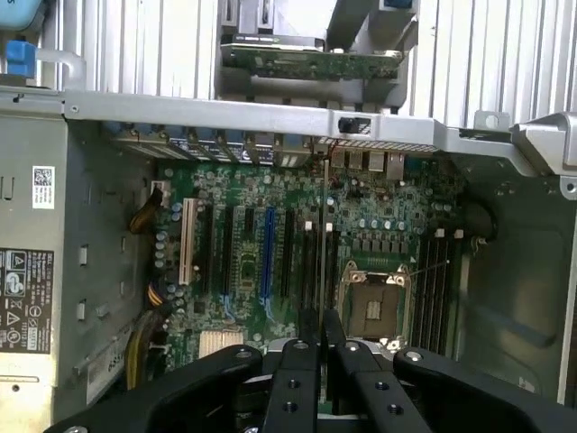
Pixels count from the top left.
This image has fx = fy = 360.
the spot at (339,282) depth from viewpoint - 374 mm.
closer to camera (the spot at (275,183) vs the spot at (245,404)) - The spot at (245,404).
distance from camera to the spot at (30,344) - 218 mm.
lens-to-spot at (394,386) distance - 84 mm.
